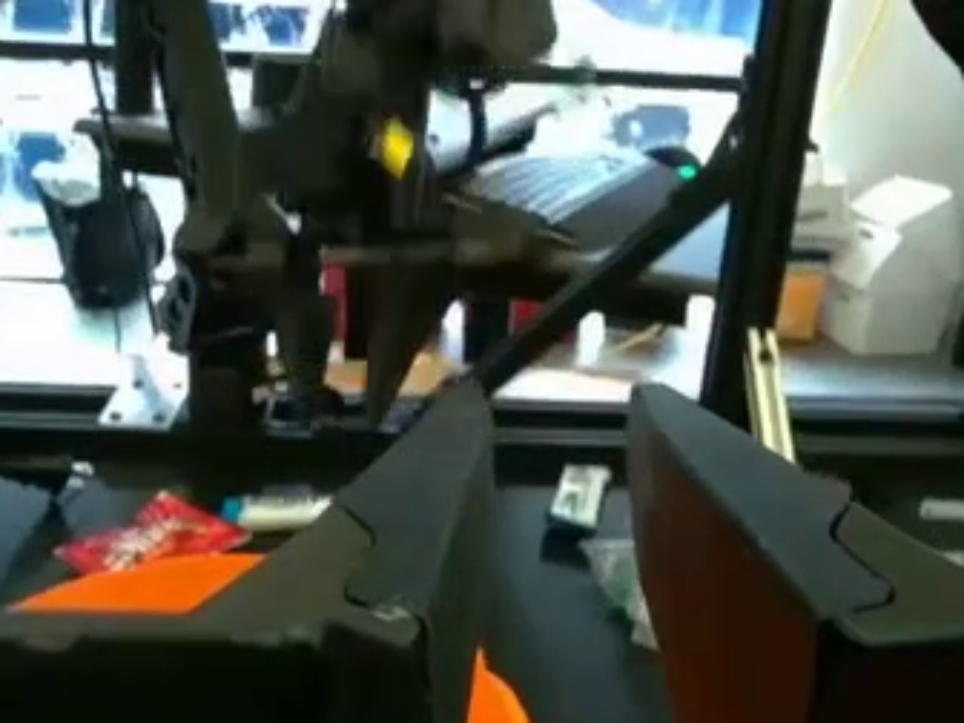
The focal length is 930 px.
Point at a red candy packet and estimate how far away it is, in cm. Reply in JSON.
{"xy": [170, 529], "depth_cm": 54.6}
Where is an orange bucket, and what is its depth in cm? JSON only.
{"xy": [164, 586], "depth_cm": 30.5}
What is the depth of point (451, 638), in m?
0.075
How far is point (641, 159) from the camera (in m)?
1.316
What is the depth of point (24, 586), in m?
0.501
